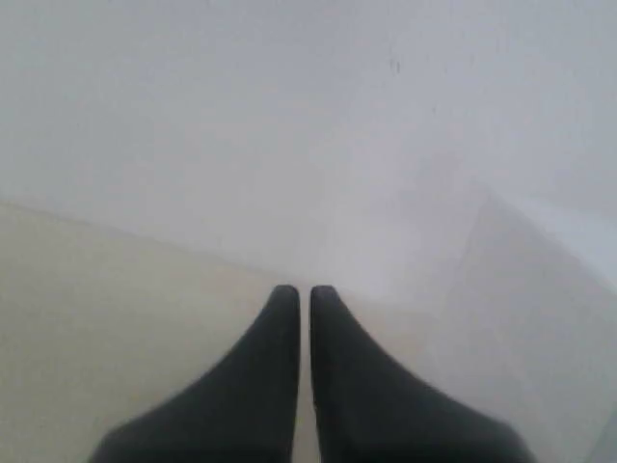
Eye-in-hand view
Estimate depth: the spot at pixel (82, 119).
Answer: Roughly 0.555 meters.
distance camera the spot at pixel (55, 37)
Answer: About 0.526 meters.
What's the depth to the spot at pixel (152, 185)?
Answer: The depth is 0.573 meters.
